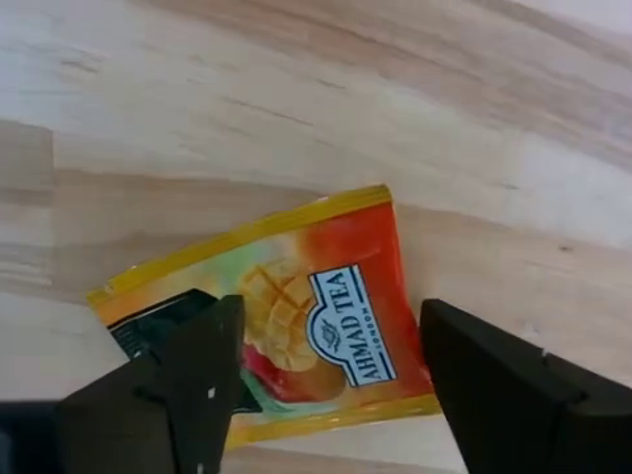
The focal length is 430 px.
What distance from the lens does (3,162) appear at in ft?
0.247

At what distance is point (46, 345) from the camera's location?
0.086 m

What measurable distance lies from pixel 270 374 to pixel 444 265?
0.044 metres

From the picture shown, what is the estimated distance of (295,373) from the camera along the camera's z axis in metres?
0.094

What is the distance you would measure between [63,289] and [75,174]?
2.3cm

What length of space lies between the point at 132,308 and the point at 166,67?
0.153 ft

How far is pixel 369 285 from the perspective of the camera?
0.086 meters

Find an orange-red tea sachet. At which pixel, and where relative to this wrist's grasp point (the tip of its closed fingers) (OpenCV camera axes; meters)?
(306, 323), offset (-0.007, -0.002, -0.020)

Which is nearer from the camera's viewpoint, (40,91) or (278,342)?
(40,91)

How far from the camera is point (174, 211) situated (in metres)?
0.080

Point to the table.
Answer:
(503,173)

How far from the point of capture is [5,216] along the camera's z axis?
0.079 m

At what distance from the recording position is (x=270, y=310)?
0.088 metres

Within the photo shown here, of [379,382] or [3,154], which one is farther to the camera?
[379,382]

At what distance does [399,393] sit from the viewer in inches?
3.87

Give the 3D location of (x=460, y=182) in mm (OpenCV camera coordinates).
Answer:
(26, -10, 80)

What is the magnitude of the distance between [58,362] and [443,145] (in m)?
0.089

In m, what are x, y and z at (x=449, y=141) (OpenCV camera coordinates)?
(0.024, -0.017, 0.077)
